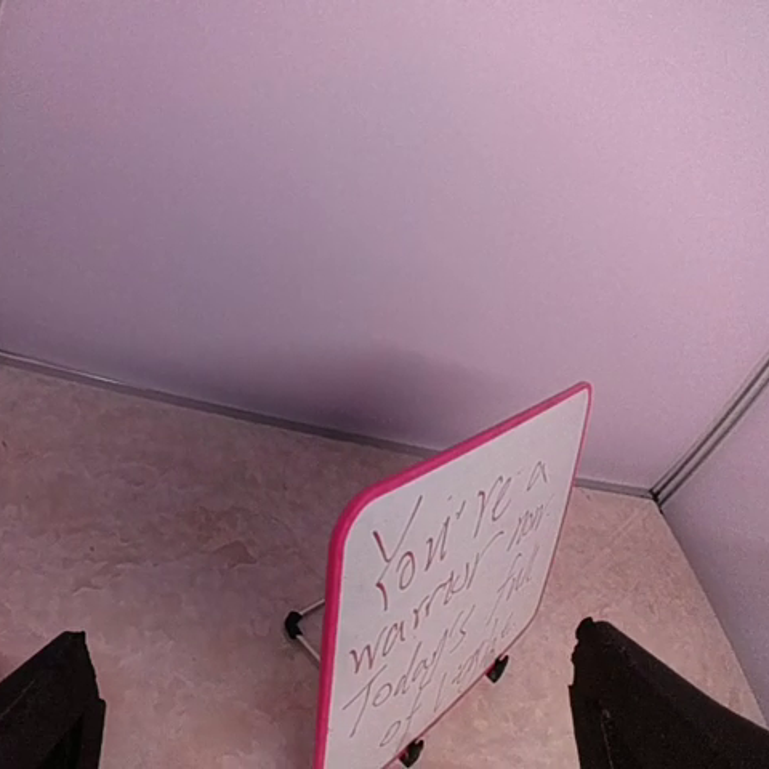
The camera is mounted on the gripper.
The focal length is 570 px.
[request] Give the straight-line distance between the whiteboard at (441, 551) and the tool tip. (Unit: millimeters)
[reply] My estimate: 252 mm.
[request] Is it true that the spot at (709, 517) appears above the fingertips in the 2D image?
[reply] Yes.
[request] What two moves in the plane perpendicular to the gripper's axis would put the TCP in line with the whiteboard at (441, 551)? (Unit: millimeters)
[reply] Move the gripper 70 mm right and 150 mm down.
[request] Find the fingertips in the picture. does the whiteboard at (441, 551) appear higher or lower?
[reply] The whiteboard at (441, 551) is higher in the picture.
